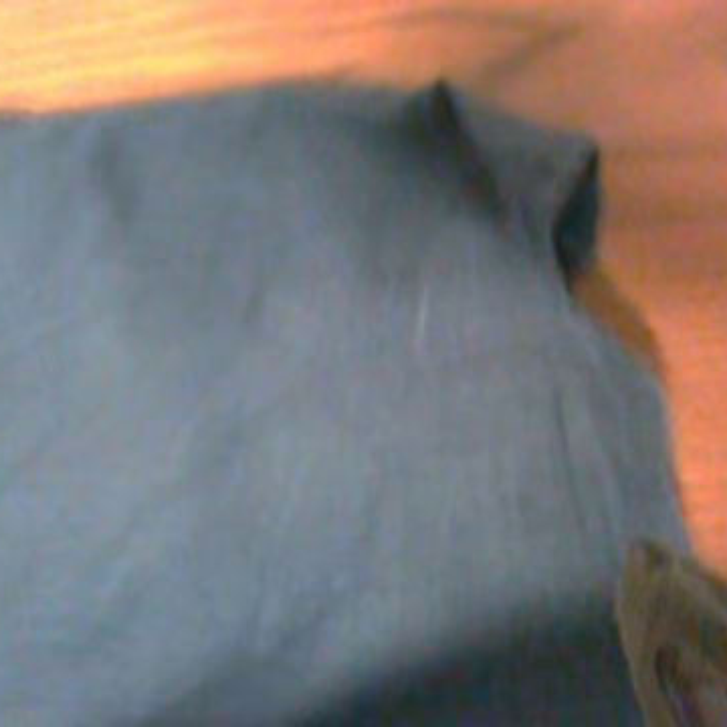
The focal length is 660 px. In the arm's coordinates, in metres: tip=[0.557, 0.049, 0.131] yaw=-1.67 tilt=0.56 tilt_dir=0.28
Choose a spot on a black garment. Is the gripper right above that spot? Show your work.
Black garment: at (170, 350)
Where the gripper would land: (381, 495)
Gap right in the picture ~ -0.080 m
Gap up in the picture ~ 0.052 m
Picture right, in the arm's axes = (cos(yaw), sin(yaw)) = (cos(-1.67), sin(-1.67)) = (-0.099, -0.995)
Picture up, in the arm's axes = (-sin(yaw), cos(yaw)) = (0.995, -0.099)
Move = gap right * picture right + gap up * picture up = -0.080 * (-0.099, -0.995) + 0.052 * (0.995, -0.099) = (0.060, 0.074) m
Goal = tip + move = (0.557, 0.049) + (0.060, 0.074) = (0.617, 0.123) m
Length of the move = sqrt(0.060**2 + 0.074**2) = 0.095 m
Lined up (within 0.02 m)? 0.095 >= 0.02, so no
